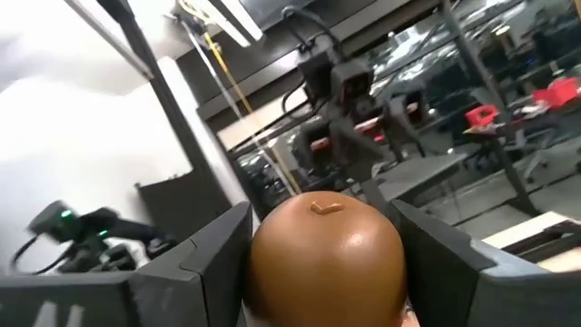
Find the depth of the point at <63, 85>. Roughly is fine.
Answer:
~2.9 m
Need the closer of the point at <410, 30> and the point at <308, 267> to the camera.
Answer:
The point at <308, 267>
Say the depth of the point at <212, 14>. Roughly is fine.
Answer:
~2.0 m
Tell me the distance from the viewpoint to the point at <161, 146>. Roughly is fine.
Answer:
~3.5 m
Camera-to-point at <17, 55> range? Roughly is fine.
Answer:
~2.4 m
